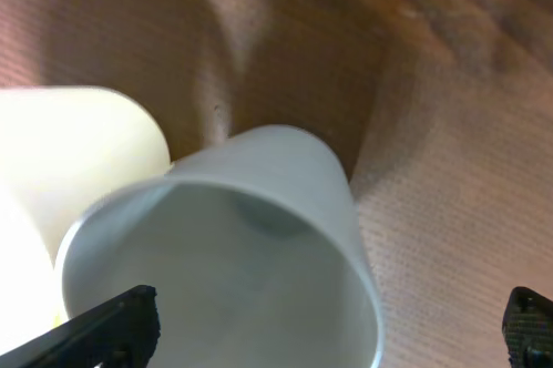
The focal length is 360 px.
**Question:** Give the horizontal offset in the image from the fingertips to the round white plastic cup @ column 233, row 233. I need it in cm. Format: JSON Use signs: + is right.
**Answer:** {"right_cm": -4.0}

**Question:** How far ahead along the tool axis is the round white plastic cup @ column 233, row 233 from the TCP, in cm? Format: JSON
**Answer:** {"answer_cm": 5.8}

